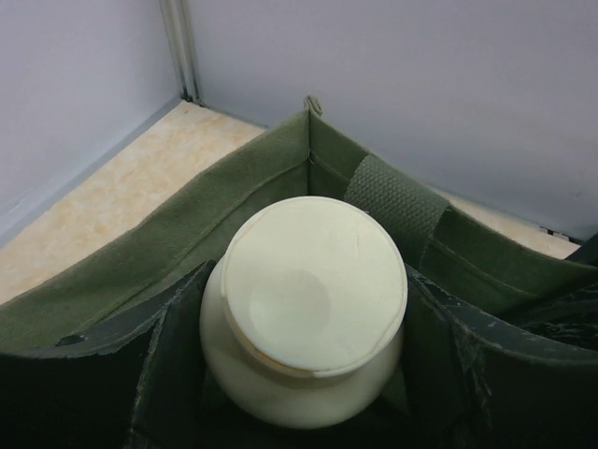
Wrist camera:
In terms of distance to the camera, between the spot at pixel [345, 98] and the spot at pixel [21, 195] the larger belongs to the spot at pixel [345, 98].
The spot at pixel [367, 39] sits 49.0 cm from the camera.
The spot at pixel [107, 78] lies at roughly 52.1 cm from the camera.
